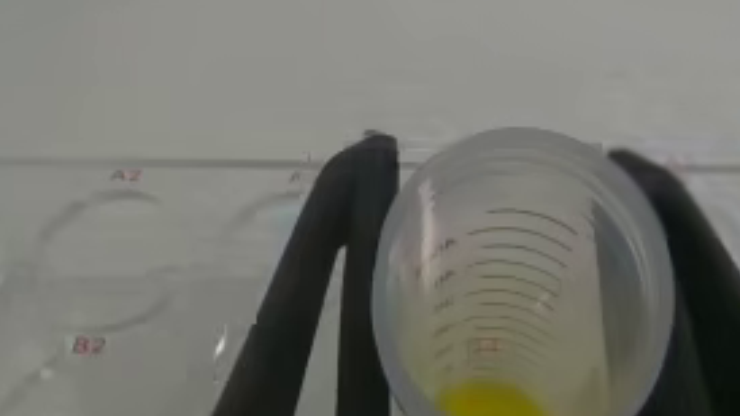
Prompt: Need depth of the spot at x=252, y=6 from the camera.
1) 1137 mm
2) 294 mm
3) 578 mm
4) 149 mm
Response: 2) 294 mm

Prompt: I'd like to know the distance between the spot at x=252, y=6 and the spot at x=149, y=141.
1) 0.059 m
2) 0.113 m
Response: 1) 0.059 m

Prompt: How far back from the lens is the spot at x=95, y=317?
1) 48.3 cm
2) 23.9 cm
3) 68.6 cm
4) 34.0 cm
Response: 2) 23.9 cm

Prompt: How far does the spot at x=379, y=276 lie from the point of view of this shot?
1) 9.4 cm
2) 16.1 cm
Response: 1) 9.4 cm

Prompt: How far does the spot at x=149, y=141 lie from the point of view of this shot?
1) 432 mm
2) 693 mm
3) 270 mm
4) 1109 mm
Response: 3) 270 mm

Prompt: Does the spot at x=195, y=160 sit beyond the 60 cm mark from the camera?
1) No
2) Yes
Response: 1) No

